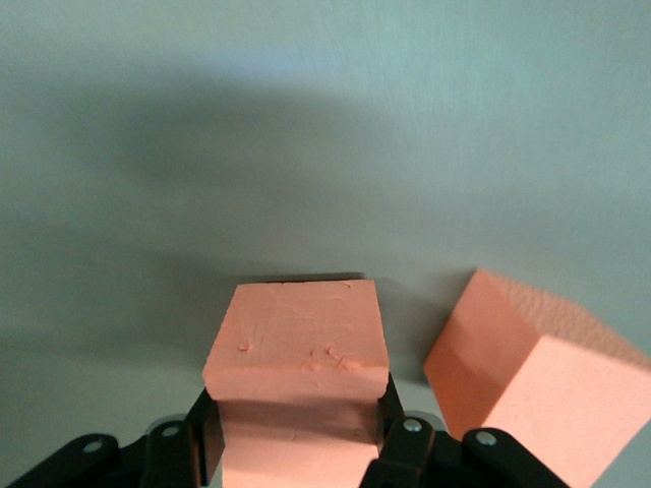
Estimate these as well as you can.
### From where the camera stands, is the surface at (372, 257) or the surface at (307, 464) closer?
The surface at (307, 464).

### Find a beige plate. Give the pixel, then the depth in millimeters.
I don't see a beige plate.

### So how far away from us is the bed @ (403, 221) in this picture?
I can't answer that: there isn't a bed in the photo.

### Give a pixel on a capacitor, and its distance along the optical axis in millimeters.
I'd need a view that shows the capacitor, and this one doesn't.

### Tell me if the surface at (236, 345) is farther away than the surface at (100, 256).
No.

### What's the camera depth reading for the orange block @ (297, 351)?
134 mm.

